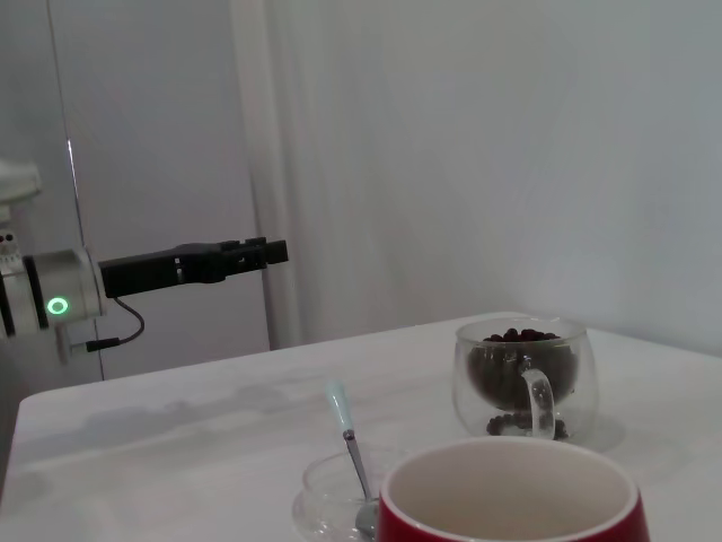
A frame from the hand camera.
pixel [653, 296] vs pixel [194, 349] nearer camera - pixel [653, 296]
pixel [679, 276] vs pixel [141, 43] nearer camera - pixel [679, 276]
pixel [316, 54] vs pixel [310, 448] nearer camera - pixel [310, 448]
pixel [316, 54]–pixel [141, 43] distance - 344 millimetres
